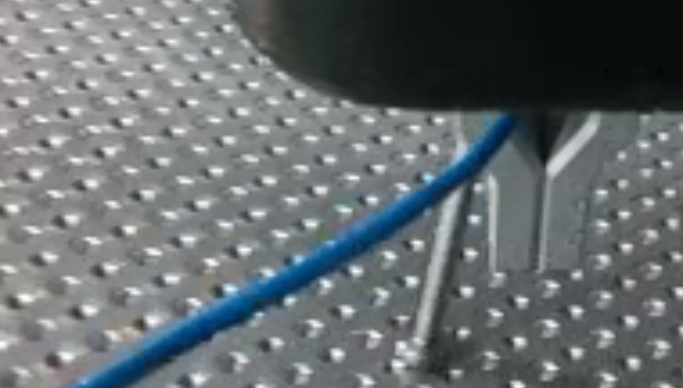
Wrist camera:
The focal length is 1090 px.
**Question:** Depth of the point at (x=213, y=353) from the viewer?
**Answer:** 35.0 centimeters

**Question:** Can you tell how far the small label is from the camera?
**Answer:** No small label in view, so I can't say.

